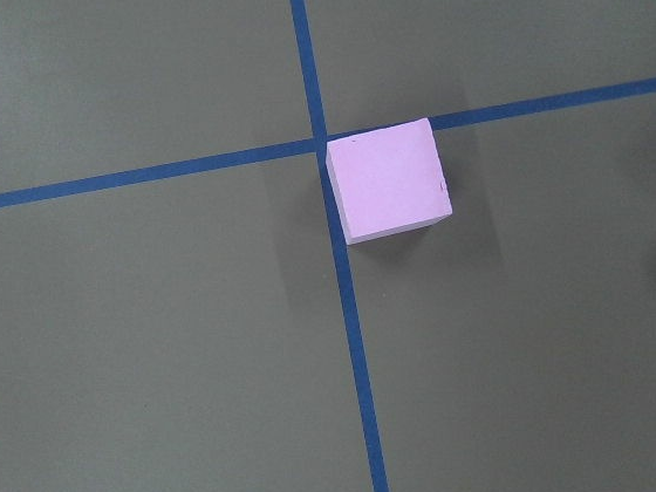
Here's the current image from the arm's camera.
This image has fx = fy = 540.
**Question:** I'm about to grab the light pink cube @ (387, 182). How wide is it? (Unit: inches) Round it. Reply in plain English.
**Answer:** Just about 3 inches.

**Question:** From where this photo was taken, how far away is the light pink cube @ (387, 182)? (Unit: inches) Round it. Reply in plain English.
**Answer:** Maybe 13 inches.

